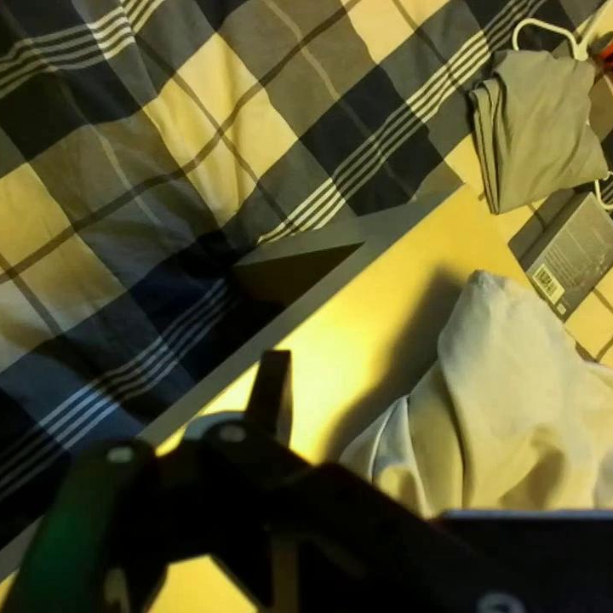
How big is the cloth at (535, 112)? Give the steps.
Physical size ≈ 20.0 cm
Opposite edges: (527, 51), (546, 195)
Apparent size = √((546 − 527)² + (195 − 51)²) = 145 px
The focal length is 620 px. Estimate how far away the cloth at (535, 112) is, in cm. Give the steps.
Depth = focal length × physical size / apparent size = 620 × 20.0 / 145 = 85.5 cm
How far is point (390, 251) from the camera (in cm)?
34.1
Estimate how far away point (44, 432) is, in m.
0.607
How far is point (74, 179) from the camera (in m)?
0.620
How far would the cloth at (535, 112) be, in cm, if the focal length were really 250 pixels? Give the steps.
Depth = focal length × physical size / apparent size = 250 × 20.0 / 145 = 34.5 cm
